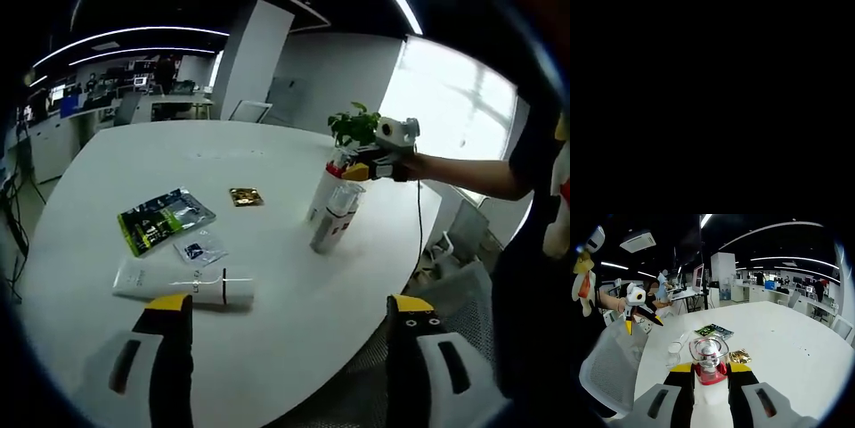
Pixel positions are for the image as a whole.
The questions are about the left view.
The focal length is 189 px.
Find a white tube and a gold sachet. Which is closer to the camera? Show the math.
White tube: at (183, 284), depth ≈ 17.8 cm
Gold sachet: at (246, 195), depth ≈ 40.4 cm
Compare the depths: 17.8 < 40.4
Closer to the camera: white tube
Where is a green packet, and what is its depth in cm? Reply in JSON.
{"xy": [164, 217], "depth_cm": 27.0}
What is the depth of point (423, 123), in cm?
174.5
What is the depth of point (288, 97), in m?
3.15
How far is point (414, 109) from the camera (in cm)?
178.0
